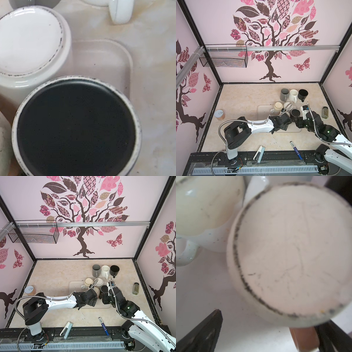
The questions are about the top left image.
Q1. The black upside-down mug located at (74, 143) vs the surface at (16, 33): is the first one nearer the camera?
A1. Yes.

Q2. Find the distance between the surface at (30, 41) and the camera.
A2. About 22.1 centimetres.

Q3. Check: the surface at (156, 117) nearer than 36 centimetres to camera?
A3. Yes.

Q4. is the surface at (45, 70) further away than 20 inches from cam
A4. No.

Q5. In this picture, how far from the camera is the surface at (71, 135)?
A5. About 16.7 centimetres.

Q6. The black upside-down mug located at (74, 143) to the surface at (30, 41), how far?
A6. About 10.1 centimetres.

